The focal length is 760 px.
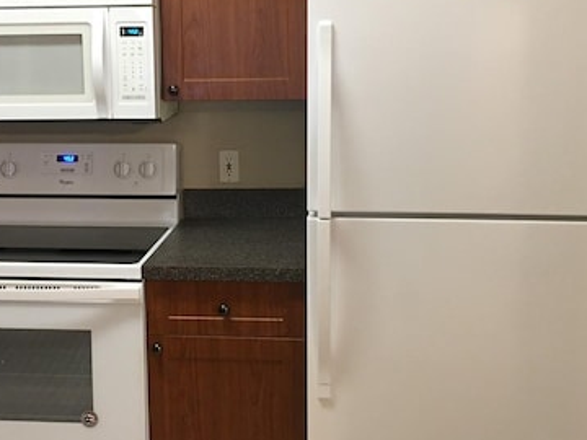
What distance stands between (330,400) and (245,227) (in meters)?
0.74

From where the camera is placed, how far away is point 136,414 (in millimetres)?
2074

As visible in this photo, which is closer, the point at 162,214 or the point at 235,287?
the point at 235,287

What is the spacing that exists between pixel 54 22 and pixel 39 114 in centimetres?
27

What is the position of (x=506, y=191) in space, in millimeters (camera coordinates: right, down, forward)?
(482, -67, 1767)

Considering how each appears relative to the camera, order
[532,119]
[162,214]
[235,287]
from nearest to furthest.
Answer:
[532,119], [235,287], [162,214]

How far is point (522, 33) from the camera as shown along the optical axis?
5.56ft

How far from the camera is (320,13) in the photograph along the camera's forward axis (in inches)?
66.6

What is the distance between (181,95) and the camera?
7.34 ft

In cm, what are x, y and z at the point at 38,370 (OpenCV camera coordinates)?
(-71, 42, 209)

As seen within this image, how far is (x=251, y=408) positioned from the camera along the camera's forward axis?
6.89ft

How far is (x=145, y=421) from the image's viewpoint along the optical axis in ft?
6.86

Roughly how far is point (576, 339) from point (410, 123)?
640mm

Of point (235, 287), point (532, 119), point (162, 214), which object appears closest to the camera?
point (532, 119)

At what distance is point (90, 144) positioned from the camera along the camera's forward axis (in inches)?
98.1

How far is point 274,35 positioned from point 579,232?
992 millimetres

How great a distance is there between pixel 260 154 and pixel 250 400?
2.78ft

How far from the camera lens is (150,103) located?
2.15 m

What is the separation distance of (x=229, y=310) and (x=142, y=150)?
2.34 ft

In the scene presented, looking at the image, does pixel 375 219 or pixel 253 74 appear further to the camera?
pixel 253 74

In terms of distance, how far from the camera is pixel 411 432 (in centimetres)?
191

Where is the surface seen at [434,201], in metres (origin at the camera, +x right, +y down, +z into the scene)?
(0.32, -0.05, 1.78)

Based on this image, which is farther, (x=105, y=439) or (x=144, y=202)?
(x=144, y=202)
